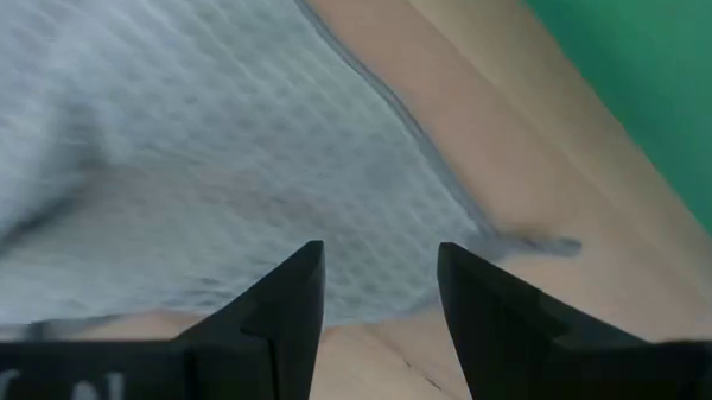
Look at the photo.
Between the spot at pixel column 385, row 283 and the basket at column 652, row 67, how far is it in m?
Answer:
0.118 metres
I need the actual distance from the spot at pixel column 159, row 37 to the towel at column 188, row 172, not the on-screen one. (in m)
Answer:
0.047 metres
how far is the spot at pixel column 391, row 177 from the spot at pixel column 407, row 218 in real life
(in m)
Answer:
0.017 metres
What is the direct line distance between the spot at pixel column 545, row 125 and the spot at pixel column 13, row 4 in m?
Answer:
0.189 metres
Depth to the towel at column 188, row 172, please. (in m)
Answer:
0.135 metres
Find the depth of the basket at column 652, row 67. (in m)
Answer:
0.127 metres
